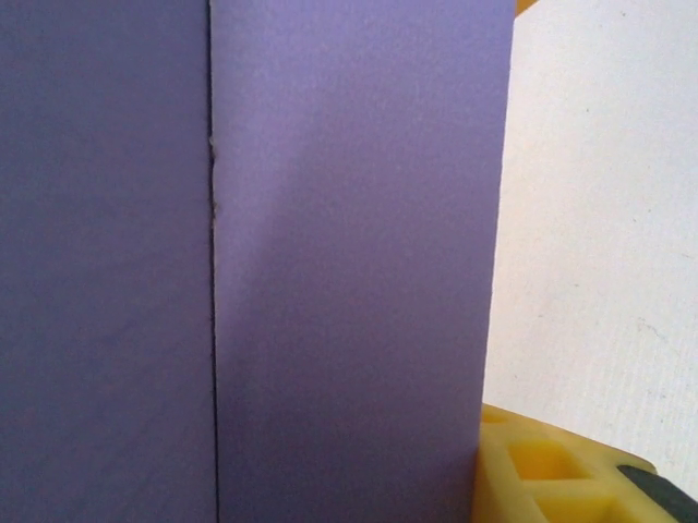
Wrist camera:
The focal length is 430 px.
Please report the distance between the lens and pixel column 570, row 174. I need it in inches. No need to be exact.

11 inches from the camera.

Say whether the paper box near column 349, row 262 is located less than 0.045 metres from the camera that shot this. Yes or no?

no

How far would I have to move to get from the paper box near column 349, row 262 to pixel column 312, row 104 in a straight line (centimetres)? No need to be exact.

2 centimetres or so.

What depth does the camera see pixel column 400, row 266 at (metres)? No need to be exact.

Looks like 0.06 metres.

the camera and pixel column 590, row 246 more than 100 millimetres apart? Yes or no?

yes

